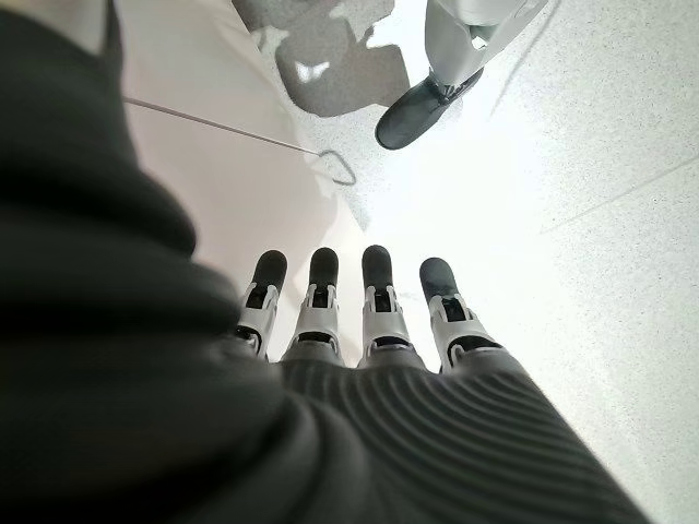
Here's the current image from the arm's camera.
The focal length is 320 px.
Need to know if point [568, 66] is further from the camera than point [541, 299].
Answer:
no
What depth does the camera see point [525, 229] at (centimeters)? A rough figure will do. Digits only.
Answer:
53
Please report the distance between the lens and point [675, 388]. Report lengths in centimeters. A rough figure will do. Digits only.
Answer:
53
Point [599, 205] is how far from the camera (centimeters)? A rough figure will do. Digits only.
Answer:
49
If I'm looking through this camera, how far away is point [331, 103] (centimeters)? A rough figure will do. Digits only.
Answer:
53
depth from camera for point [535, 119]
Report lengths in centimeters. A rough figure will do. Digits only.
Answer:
48
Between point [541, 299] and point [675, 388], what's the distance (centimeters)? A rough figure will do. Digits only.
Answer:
27
